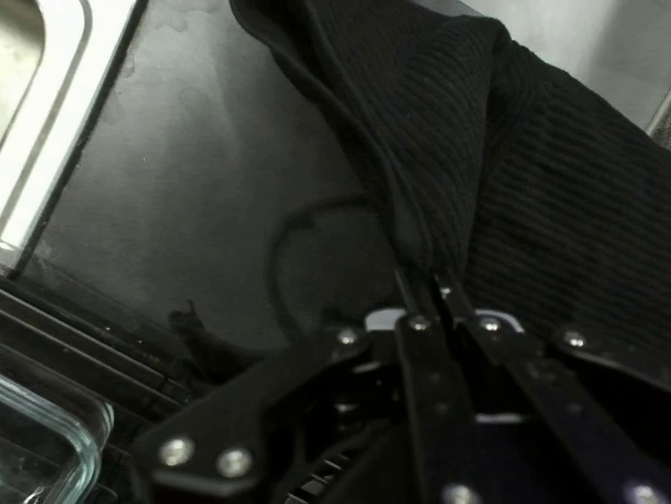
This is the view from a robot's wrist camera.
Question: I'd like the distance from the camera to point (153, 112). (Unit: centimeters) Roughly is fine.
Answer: 34

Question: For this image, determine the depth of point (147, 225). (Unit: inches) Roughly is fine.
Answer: 14

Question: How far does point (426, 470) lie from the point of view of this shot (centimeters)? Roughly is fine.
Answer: 7

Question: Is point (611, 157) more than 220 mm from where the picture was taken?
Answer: Yes.

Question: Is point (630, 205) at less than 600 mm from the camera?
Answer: Yes.

